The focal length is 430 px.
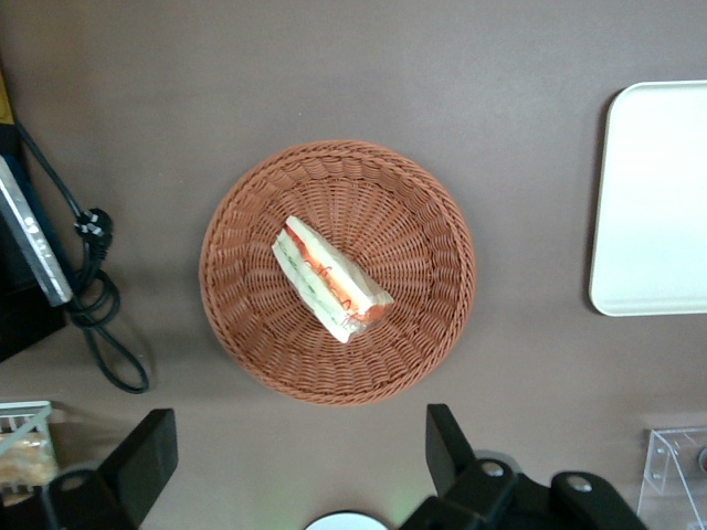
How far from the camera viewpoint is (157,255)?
1.638ft

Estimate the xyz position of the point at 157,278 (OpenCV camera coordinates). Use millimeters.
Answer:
(-236, 10, 506)

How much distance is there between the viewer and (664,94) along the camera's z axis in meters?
0.462

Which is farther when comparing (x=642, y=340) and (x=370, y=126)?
(x=642, y=340)

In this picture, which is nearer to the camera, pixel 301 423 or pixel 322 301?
pixel 322 301

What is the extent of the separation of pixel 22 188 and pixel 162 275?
6.43 inches

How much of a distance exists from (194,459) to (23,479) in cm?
19.2

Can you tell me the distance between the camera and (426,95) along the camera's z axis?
1.514 ft

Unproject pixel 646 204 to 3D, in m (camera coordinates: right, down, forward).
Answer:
(0.334, -0.076, 0.490)

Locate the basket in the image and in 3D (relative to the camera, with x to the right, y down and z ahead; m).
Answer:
(236, 330), at (-0.134, 0.067, 0.480)

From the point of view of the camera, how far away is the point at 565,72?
0.458m

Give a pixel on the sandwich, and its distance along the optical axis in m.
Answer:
(328,278), 0.411 m

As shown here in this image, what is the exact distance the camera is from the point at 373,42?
0.448m

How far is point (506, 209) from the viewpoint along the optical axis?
49.3 centimetres

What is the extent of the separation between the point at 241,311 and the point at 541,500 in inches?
16.86

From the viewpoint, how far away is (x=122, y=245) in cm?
49.5

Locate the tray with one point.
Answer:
(651,199)

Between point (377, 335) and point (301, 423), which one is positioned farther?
point (301, 423)

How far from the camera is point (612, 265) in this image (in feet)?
1.663

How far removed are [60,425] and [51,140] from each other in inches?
14.08
